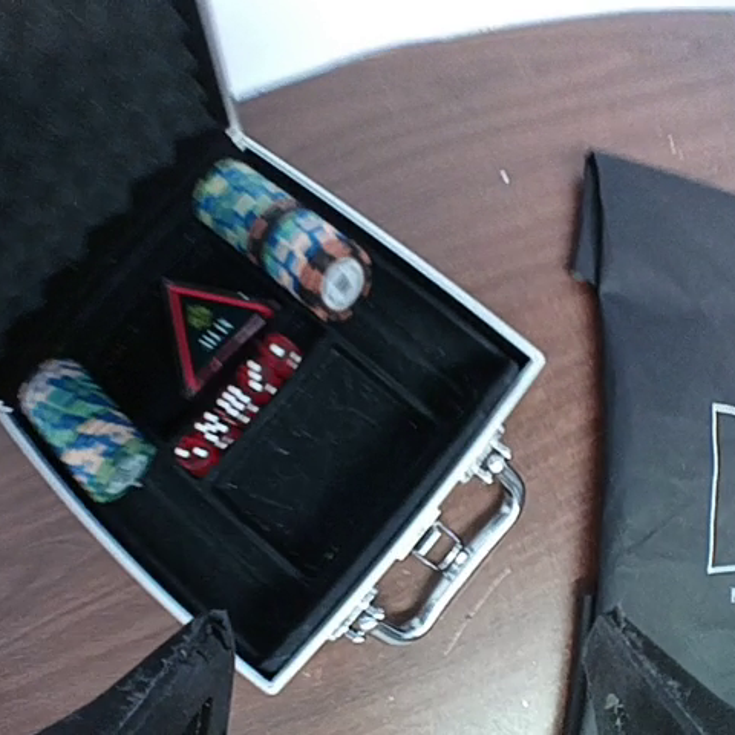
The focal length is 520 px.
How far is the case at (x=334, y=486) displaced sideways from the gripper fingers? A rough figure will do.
Should be 4 cm to the left.
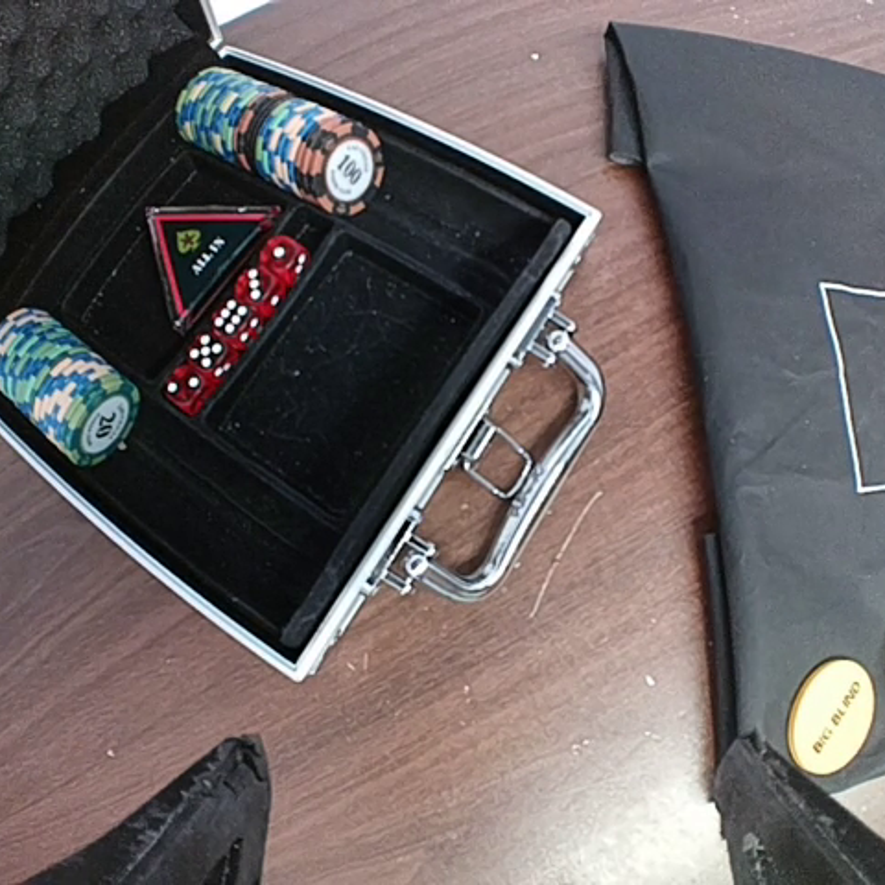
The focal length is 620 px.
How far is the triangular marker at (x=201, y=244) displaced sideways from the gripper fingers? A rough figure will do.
Should be 13 cm to the left.
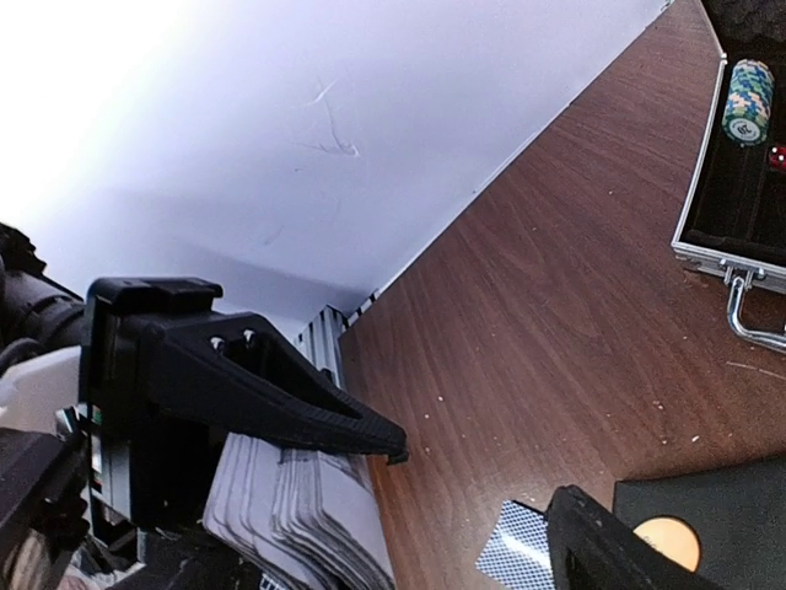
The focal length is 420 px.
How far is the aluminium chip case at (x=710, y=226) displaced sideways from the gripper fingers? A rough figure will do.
Should be 22 cm to the right.
